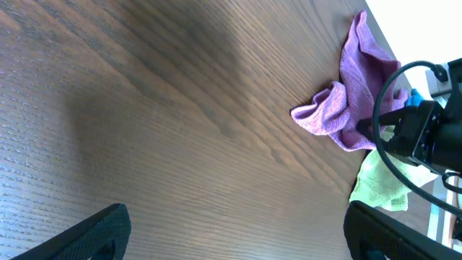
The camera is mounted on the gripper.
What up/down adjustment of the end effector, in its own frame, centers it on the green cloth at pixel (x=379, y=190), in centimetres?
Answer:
21.8 cm down.
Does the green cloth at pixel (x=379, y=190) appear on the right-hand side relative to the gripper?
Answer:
Yes.
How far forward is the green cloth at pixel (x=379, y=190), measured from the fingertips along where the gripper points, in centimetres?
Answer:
~27.0 cm.
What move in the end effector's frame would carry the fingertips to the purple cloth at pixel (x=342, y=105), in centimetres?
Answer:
16.6 cm right, then 5.0 cm down, then 26.6 cm forward.
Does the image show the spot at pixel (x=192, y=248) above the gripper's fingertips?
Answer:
No.
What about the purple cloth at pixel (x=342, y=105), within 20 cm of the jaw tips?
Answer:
No.
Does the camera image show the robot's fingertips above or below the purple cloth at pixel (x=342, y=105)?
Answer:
Below.
